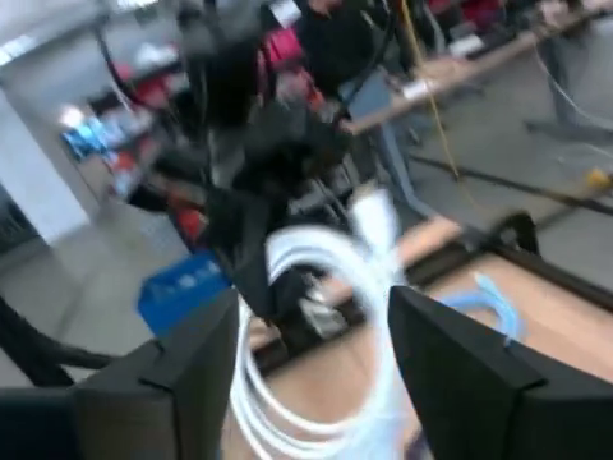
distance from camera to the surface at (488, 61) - 236cm
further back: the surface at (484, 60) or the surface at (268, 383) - the surface at (484, 60)
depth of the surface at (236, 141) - 31cm
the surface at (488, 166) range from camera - 307cm
